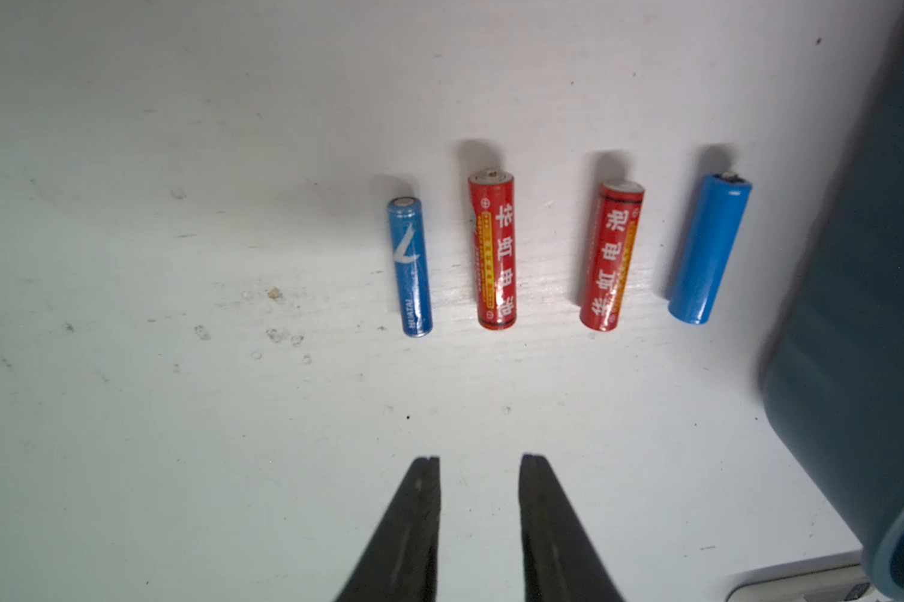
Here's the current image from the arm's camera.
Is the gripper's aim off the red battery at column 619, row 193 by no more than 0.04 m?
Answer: No.
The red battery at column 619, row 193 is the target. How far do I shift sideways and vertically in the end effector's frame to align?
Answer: Right by 0.040 m; up by 0.048 m.
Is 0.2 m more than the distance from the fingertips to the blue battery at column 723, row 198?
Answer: Yes.
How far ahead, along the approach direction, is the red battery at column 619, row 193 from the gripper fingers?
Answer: 0.051 m.
